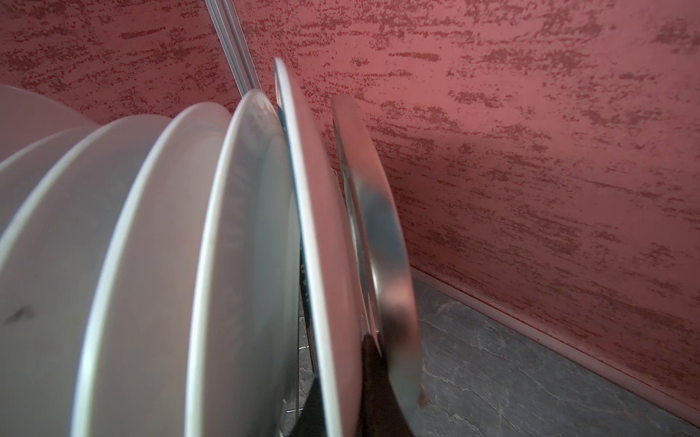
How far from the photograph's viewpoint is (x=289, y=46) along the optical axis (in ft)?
1.315

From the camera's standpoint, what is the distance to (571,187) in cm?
26.8

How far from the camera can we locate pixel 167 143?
0.079 metres

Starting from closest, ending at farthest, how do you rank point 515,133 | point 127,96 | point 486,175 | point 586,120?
1. point 586,120
2. point 515,133
3. point 486,175
4. point 127,96

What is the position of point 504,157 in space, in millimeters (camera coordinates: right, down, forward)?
(189, -61, 293)

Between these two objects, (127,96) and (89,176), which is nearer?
(89,176)

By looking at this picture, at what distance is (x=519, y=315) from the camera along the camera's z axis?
1.408 ft

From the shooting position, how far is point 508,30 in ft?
0.739

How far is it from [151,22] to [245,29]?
0.141m

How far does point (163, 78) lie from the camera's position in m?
0.409

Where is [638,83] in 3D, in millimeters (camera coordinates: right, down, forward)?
(234, -96, 197)

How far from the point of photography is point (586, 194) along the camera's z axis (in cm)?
26.3

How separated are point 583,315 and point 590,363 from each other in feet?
0.271

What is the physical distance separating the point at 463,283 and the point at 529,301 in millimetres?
104

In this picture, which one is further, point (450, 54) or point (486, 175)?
point (486, 175)

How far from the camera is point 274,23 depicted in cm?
39.5

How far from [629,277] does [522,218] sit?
12.2cm
